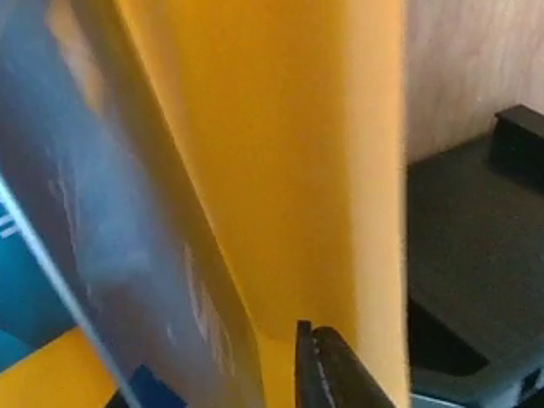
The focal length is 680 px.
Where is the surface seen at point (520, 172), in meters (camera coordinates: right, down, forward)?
(0.077, -0.010, 0.212)

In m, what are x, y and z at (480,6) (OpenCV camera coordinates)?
(0.063, -0.060, 0.201)

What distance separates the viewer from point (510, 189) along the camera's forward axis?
0.204 metres

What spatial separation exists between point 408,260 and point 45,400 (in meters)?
0.090

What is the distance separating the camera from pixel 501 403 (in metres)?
0.136

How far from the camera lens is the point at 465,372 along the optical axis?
0.139 m

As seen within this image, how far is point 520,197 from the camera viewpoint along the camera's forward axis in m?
0.199

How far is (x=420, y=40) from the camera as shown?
0.192 m

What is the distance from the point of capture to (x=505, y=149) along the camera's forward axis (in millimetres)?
226

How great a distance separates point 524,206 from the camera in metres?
0.195

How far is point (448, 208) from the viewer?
0.635ft

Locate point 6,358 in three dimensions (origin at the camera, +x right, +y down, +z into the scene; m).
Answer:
(-0.049, 0.028, 0.126)

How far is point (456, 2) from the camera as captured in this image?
0.193 metres

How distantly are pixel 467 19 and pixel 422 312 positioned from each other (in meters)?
0.094
